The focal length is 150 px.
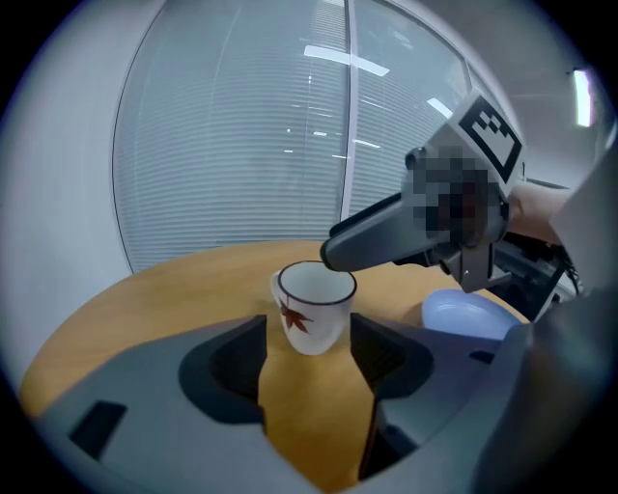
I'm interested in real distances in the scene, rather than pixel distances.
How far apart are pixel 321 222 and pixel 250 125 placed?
1.422ft

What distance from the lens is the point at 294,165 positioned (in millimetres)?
470

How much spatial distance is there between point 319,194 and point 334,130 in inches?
9.80

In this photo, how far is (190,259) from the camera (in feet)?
1.250

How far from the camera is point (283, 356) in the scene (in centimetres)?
15.5

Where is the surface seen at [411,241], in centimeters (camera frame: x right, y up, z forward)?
(5.7, 0.3, 7.1)

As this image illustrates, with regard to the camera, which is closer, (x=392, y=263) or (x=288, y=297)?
(x=288, y=297)

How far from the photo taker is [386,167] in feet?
1.715

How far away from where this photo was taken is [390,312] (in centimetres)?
23.0

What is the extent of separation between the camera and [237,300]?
244mm

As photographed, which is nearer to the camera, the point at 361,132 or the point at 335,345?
the point at 335,345

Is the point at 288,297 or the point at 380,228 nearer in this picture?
the point at 380,228

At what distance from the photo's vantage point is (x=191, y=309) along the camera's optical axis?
0.674 ft

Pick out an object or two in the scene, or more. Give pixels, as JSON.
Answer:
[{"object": "cup", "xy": [314, 310]}, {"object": "plate", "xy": [468, 314]}]

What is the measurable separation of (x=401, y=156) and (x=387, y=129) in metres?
0.130

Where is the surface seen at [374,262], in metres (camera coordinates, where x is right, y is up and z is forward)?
(0.040, -0.010, 0.085)

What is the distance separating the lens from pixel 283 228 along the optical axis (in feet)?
1.785

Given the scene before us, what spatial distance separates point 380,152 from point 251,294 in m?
0.664
